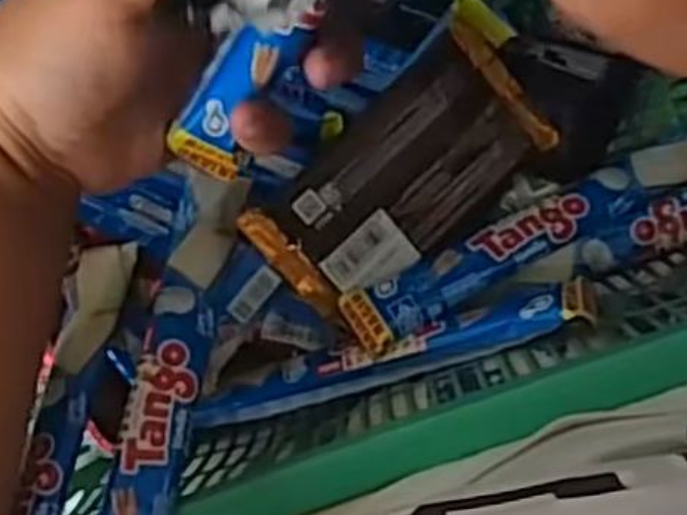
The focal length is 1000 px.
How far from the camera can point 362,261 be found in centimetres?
39.0

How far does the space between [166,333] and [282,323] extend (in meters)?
0.06

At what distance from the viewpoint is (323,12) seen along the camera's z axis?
31.1 cm

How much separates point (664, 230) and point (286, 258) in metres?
0.15

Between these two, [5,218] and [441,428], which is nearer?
[5,218]

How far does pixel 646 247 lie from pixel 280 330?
0.15 meters

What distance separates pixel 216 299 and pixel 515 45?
0.16 m

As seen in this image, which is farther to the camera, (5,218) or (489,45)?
(489,45)

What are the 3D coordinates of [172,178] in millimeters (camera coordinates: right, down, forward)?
(-68, -32, 397)

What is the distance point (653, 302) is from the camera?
1.252ft

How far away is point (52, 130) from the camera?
0.29 meters

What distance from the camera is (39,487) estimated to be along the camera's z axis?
33.9cm

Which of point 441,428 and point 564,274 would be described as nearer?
point 441,428

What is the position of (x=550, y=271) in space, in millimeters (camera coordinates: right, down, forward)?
(84, 6, 410)

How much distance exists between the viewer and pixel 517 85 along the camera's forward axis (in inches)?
15.89

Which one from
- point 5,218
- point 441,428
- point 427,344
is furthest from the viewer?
point 427,344

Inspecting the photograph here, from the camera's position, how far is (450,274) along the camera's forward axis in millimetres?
388

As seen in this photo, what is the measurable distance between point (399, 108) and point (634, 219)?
108 millimetres

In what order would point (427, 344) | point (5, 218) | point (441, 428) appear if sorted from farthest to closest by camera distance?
1. point (427, 344)
2. point (441, 428)
3. point (5, 218)

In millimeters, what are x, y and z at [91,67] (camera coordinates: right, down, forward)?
(-71, -53, 279)

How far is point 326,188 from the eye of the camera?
0.38m

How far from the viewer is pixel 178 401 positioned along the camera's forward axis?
0.35m

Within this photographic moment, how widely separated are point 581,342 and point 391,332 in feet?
0.23
